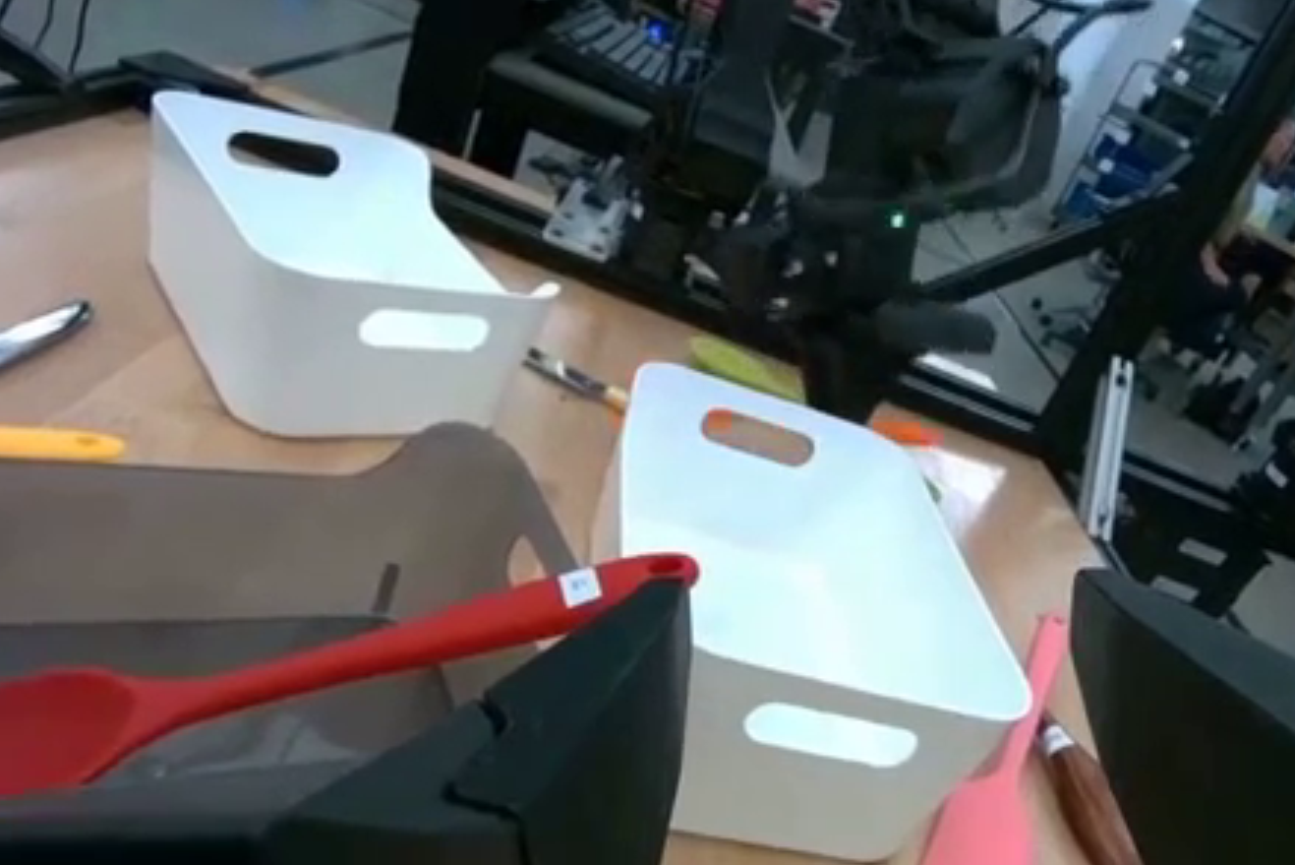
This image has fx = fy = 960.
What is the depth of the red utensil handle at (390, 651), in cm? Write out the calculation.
True span: about 13.3 cm
Edge pixels: (184, 709), (695, 566)
Span in pixels = sqrt((695 - 184)^2 + (709 - 566)^2) = 531 px
Distance = focal length * true span / span in pixels = 960 * 13.3 / 531 = 24.0 cm
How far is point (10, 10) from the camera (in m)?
3.090
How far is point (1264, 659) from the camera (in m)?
0.080
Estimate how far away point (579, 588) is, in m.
0.257
